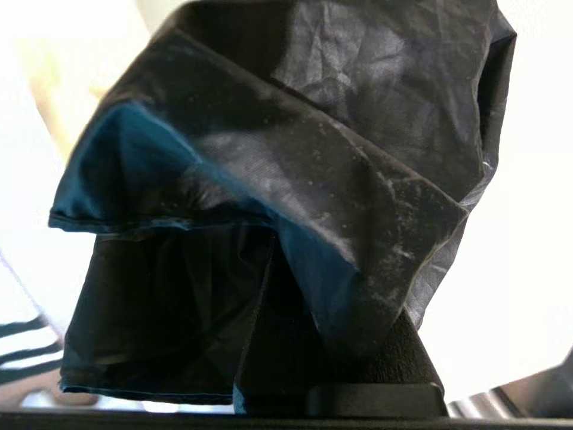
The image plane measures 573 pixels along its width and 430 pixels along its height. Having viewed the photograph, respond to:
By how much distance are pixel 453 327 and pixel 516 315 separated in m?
0.078

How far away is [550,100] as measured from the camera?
0.767ft

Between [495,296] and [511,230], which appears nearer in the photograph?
[511,230]

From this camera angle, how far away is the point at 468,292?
0.334 meters

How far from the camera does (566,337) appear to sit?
45.4 cm

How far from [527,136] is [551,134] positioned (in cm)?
2.0

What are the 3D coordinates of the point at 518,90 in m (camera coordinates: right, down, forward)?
(0.136, -0.073, 0.226)

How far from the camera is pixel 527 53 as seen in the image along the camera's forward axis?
0.688 ft

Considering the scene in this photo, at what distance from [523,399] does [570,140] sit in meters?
0.551

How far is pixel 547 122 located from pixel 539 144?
0.050 feet

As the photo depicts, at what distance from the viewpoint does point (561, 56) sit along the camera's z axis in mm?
217

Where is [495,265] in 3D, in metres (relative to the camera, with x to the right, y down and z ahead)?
(0.174, 0.042, 0.322)

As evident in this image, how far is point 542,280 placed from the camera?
1.179ft

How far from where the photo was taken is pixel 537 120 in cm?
24.0

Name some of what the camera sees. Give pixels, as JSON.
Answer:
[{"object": "glossy black fabric", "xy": [280, 168]}]

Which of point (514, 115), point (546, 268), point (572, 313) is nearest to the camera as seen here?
point (514, 115)

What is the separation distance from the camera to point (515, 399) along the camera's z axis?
0.633 meters

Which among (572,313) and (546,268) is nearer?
(546,268)
